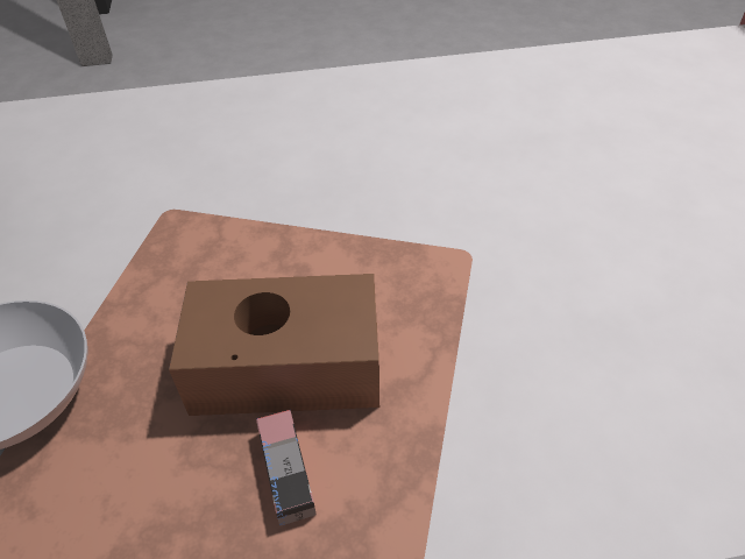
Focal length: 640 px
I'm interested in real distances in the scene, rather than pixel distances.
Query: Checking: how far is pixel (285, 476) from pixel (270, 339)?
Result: Roughly 89 mm.
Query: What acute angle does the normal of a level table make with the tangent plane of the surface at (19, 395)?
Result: Roughly 90 degrees.
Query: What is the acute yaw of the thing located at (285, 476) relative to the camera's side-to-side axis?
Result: Roughly 73 degrees.
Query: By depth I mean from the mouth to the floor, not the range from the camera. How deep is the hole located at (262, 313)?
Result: Roughly 37 mm.
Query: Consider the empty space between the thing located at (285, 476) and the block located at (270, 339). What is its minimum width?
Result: Roughly 10 mm.
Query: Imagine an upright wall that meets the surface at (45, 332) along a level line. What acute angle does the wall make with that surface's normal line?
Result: Roughly 52 degrees.
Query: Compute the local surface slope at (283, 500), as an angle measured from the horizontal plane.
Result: Roughly 0 degrees.
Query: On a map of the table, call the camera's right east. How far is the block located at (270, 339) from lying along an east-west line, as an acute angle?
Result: Roughly 2 degrees.
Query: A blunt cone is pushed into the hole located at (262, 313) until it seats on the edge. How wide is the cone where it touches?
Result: Roughly 39 mm.
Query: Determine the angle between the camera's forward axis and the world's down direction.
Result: Roughly 43 degrees.
